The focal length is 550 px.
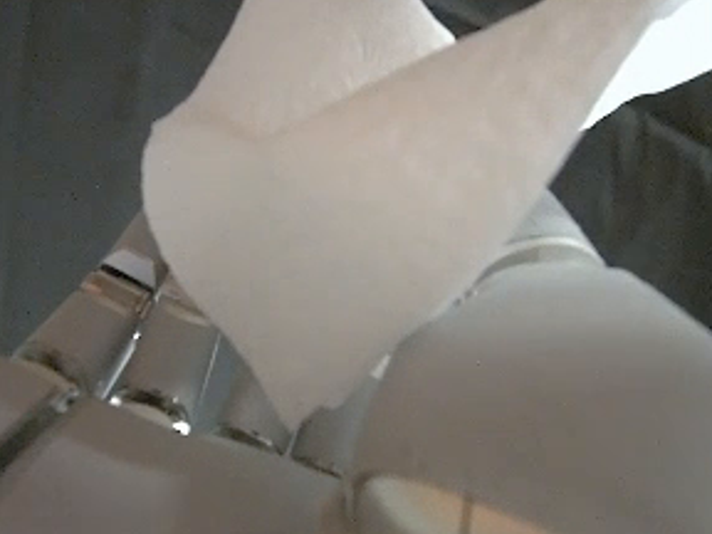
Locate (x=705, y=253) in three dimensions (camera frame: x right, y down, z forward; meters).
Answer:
(0.316, -0.009, 0.562)

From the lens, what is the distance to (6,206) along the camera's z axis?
48.1 centimetres

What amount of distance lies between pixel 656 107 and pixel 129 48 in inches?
17.20

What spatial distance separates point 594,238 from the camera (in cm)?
53.6

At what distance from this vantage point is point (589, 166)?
50.9 centimetres

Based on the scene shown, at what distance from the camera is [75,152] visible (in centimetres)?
46.8

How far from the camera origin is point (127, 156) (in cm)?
47.2

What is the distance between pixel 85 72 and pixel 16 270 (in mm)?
198

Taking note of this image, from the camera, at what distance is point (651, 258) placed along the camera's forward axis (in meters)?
0.553

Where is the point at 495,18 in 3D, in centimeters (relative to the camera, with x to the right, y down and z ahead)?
(10.3, -17.6, 45.9)

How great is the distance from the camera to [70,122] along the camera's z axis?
0.458m

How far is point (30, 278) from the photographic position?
50.8cm

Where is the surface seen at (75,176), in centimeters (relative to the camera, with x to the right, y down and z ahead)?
(-25.7, -7.6, 47.5)

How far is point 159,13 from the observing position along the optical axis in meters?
0.434
